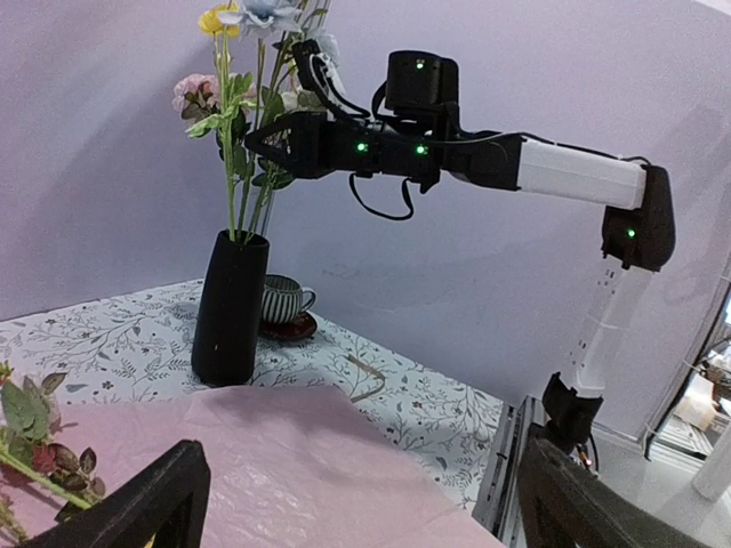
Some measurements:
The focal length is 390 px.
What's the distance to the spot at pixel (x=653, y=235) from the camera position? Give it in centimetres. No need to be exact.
37
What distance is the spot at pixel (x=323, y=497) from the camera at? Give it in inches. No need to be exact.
15
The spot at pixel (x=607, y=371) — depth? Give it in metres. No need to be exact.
0.45
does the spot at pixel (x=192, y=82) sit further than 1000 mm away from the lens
Nope.
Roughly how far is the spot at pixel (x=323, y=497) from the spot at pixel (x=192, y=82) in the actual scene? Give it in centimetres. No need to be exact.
58
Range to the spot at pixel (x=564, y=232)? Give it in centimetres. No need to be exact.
67
